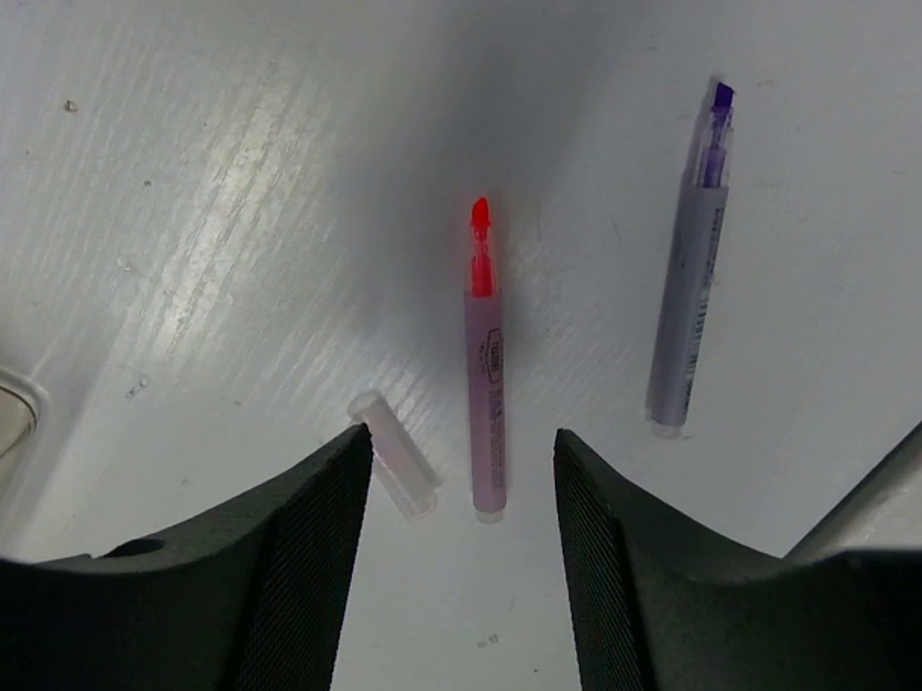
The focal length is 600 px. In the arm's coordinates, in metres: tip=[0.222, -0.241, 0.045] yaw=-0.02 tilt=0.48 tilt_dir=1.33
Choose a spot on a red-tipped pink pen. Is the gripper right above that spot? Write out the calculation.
Red-tipped pink pen: at (482, 299)
Spot straight below the gripper: (451, 373)
Offset right in the image ≈ 0.009 m
Offset up in the image ≈ 0.025 m
Image right, in the arm's axes = (cos(yaw), sin(yaw)) = (cos(-0.02), sin(-0.02)) = (1.000, -0.020)
Image up, in the arm's axes = (-sin(yaw), cos(yaw)) = (0.020, 1.000)
Move = offset right * image right + offset up * image up = 0.009 * (1.000, -0.020) + 0.025 * (0.020, 1.000) = (0.009, 0.025) m
New position = tip + move = (0.222, -0.241) + (0.009, 0.025) = (0.231, -0.216) m
Distance to move = sqrt(0.009^2 + 0.025^2) = 0.027 m
Lined up (within 0.02 m)? 0.027 >= 0.02, so no
